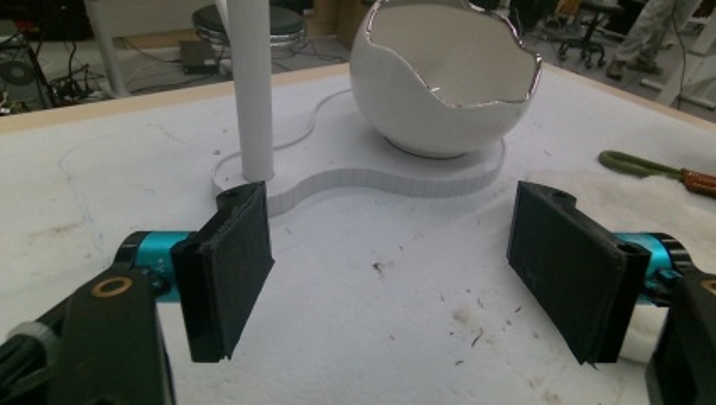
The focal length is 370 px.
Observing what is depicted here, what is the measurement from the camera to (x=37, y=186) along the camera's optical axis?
0.223 m

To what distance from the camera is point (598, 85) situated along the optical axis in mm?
564

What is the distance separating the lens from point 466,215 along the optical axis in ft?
0.835

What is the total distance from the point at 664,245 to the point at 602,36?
4.400 m

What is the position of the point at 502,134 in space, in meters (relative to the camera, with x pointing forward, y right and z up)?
(0.256, 0.103, 0.047)

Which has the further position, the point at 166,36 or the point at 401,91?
the point at 166,36

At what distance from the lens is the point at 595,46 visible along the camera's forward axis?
3.217 meters

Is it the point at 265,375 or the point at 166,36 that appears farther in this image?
the point at 166,36

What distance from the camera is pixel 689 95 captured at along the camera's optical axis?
2295 mm

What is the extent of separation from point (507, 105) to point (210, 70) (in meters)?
2.000

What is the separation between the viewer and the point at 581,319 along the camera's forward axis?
0.076m

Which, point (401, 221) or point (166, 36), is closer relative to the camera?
point (401, 221)

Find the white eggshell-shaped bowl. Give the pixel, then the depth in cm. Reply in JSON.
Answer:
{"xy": [443, 76], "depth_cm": 32.2}

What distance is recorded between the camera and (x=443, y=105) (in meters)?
0.224

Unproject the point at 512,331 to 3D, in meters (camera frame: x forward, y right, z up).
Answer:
(0.183, 0.079, -0.066)

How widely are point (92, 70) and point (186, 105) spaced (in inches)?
71.72

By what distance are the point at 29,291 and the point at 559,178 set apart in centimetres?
35.5

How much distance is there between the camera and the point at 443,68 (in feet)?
1.047
